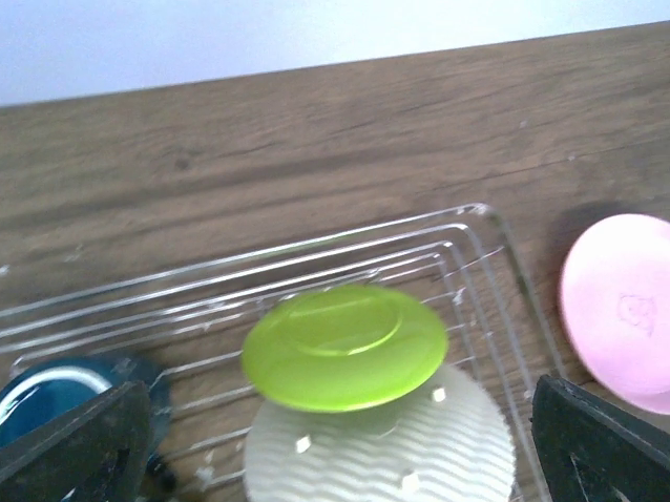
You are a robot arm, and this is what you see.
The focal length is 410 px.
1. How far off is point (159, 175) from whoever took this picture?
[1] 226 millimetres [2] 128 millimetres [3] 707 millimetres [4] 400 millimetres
4
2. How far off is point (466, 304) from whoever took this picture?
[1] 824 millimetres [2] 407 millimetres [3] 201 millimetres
2
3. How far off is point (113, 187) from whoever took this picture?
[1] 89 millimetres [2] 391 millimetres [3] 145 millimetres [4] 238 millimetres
2
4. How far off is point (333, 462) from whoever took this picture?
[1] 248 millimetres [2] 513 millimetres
1
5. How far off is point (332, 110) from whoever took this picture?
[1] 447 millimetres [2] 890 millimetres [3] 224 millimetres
1
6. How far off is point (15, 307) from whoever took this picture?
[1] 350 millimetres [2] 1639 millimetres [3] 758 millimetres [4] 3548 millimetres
1
